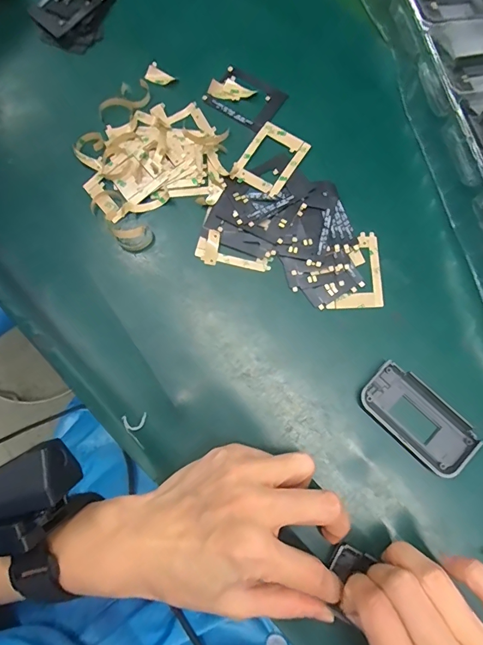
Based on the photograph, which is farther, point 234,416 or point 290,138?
point 290,138

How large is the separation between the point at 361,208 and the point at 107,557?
0.275 metres

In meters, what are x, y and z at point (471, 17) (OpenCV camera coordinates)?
(0.186, -0.246, 0.320)

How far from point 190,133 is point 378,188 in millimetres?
147

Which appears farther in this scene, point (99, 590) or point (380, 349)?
point (380, 349)

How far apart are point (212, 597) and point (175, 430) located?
0.094 meters

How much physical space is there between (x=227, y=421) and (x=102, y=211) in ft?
0.580

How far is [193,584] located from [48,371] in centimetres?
92.2

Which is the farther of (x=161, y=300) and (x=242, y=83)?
(x=242, y=83)

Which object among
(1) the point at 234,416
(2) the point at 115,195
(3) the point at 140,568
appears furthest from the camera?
(2) the point at 115,195

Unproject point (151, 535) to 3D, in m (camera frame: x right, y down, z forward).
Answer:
(-0.049, 0.116, 0.216)

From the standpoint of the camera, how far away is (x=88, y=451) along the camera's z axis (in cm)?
42.9

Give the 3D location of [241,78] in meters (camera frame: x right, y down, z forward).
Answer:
(0.000, -0.193, 0.314)

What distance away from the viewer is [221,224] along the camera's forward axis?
289 millimetres

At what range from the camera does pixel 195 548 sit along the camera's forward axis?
0.663ft

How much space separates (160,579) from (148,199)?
24.3cm

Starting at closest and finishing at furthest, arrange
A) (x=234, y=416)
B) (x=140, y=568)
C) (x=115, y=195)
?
(x=140, y=568) → (x=234, y=416) → (x=115, y=195)

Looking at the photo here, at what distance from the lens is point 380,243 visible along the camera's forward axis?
0.939ft

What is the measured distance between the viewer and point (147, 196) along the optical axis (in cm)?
29.5

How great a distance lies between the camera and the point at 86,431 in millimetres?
451

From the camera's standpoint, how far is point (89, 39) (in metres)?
0.324

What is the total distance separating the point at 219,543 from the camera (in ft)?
0.652

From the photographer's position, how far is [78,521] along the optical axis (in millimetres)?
233
